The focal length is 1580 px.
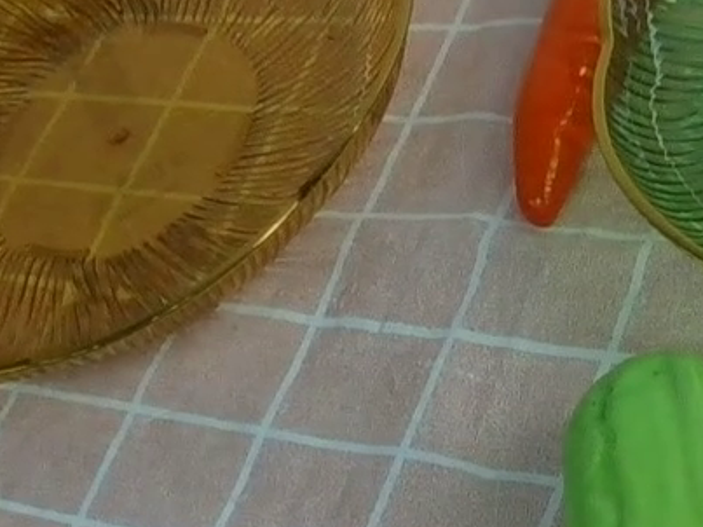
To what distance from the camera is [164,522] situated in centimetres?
47.0

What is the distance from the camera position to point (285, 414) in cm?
47.4

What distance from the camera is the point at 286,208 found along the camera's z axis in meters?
0.477

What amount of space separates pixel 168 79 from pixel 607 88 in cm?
18.8

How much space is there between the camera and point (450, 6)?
0.544 m

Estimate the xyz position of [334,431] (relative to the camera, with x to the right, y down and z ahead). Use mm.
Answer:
(-5, 50, 463)

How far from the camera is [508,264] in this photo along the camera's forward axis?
18.49 inches

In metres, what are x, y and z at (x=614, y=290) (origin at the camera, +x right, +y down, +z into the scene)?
(0.074, 0.008, 0.447)

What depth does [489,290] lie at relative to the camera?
468 mm

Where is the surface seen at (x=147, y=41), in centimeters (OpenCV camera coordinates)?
(-7.4, -8.0, 58.5)

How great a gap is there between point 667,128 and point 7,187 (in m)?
0.240

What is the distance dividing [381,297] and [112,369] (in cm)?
9.4

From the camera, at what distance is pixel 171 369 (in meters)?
0.500

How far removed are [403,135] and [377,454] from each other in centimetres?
11.7

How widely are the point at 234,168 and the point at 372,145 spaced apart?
4.8 cm

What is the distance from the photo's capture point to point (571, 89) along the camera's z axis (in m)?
0.471

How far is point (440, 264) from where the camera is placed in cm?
48.0
